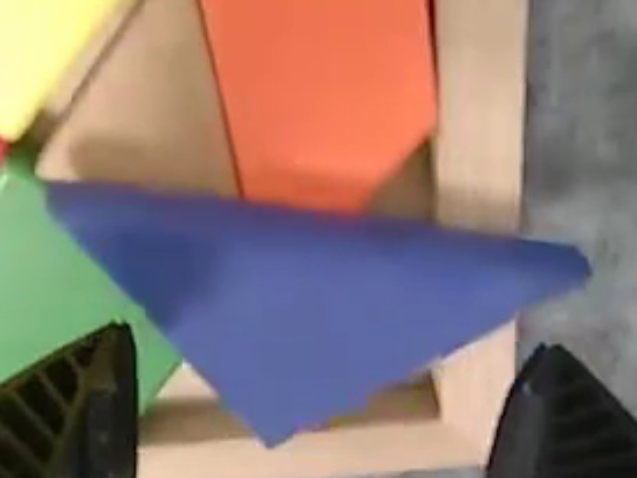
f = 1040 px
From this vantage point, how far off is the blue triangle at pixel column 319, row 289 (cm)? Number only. 12.8
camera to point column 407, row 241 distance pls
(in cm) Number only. 12.7
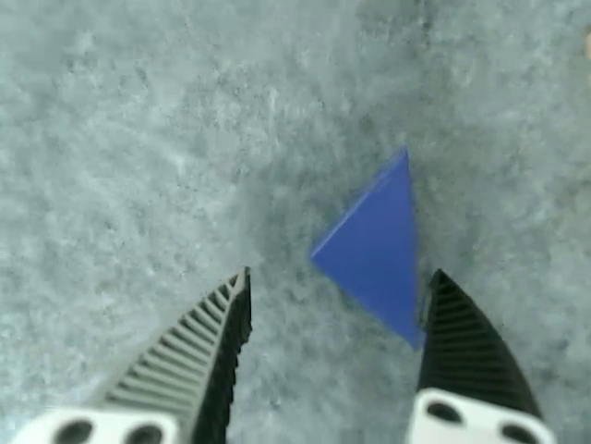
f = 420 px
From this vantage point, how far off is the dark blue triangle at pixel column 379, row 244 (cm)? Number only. 13.3
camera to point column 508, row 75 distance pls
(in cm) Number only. 13.8
